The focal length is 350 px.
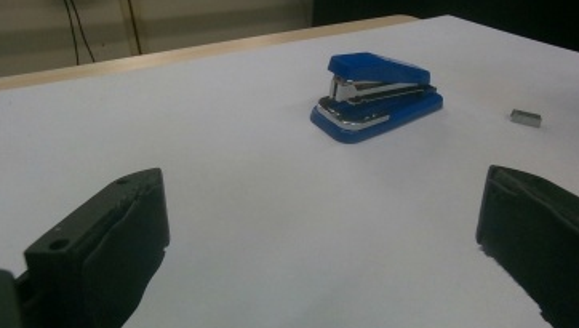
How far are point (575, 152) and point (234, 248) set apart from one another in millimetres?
296

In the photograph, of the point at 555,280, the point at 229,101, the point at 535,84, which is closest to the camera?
the point at 555,280

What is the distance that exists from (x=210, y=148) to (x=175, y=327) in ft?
0.471

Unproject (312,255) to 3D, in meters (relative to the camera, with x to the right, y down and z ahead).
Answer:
(0.013, 0.052, 0.197)

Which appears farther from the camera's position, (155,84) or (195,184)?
(155,84)

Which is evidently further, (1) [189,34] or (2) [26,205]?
(1) [189,34]

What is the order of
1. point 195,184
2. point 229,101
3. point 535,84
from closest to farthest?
point 195,184 < point 229,101 < point 535,84

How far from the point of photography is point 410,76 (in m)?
0.311

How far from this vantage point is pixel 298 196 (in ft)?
0.769

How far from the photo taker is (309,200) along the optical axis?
0.759 ft

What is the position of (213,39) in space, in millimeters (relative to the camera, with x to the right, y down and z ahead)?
(-349, -573, 1585)

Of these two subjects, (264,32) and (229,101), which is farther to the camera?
(264,32)

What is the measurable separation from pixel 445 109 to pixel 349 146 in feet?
0.415

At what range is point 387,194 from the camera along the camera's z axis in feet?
0.786

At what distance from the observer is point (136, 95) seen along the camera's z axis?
0.335 metres

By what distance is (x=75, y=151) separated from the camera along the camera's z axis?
26.2cm

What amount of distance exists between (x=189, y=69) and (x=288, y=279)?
0.286 m

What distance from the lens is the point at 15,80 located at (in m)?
0.392

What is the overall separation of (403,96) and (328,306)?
0.218 metres

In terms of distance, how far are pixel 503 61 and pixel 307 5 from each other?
1527mm

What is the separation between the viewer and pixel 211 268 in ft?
0.614

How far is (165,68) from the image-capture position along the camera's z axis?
0.388 metres

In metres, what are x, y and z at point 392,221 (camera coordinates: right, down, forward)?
(0.065, 0.036, 0.220)
